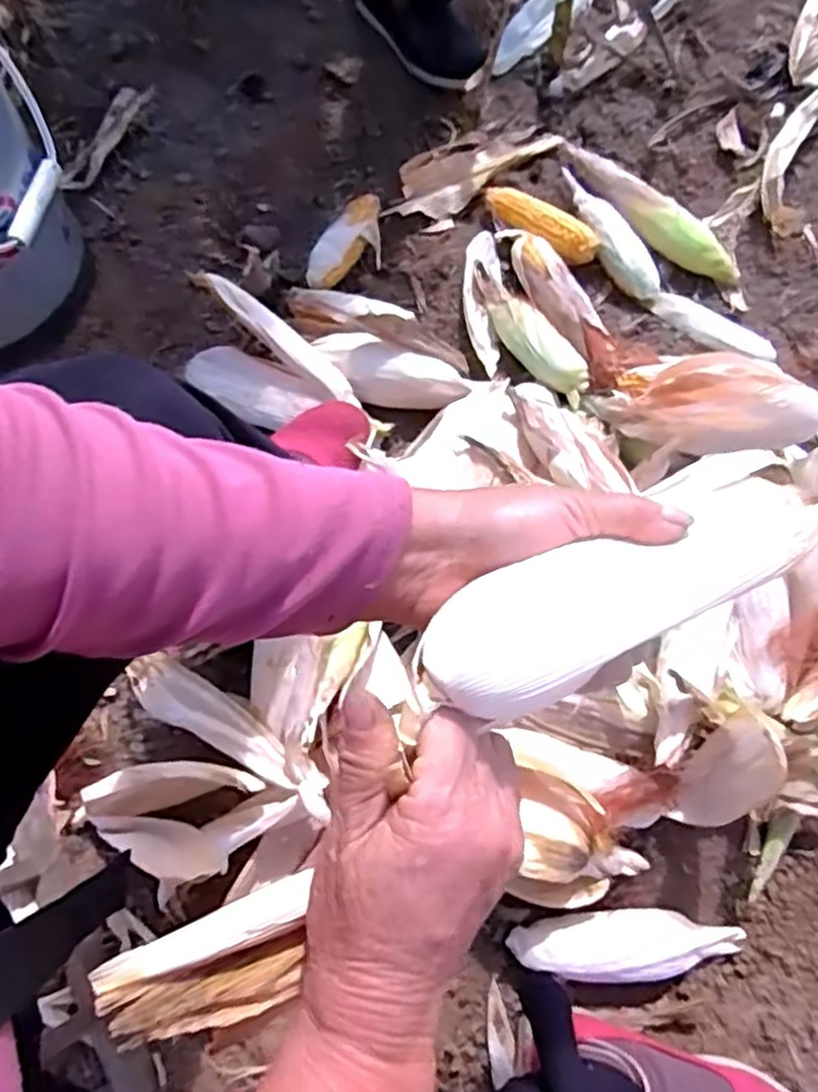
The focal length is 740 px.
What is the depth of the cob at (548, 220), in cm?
95.2
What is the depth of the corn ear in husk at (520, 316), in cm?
88.4
